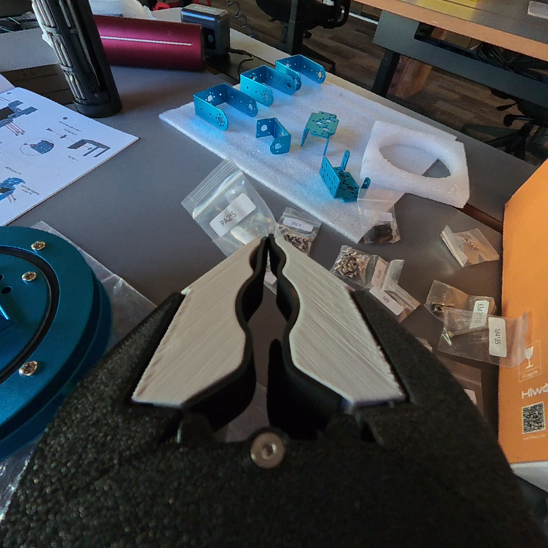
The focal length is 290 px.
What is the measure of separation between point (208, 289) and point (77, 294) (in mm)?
90

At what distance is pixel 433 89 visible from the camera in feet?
7.687

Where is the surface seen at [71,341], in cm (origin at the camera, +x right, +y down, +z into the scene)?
(-9.2, 3.0, 13.0)

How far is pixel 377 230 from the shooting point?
0.287 m

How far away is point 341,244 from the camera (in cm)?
27.8

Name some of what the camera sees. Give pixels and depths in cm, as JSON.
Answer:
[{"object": "white foam sheet", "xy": [285, 161], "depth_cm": 34.0}, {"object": "black cylinder", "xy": [62, 21], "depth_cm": 28.8}, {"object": "red tube", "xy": [151, 41], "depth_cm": 41.9}]

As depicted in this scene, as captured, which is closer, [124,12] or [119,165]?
[119,165]

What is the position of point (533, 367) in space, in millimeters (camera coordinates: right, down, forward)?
(165, 58, 185)

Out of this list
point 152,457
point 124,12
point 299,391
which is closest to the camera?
point 152,457

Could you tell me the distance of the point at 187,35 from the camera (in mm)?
420

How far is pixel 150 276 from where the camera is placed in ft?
0.785

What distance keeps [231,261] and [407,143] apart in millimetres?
368

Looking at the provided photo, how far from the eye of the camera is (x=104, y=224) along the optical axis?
10.48 inches

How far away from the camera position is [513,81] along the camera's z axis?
0.822m

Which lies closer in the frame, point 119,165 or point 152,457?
point 152,457

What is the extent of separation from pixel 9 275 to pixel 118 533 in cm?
15.6

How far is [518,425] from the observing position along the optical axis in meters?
0.177

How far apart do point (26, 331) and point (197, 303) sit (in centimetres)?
9.8
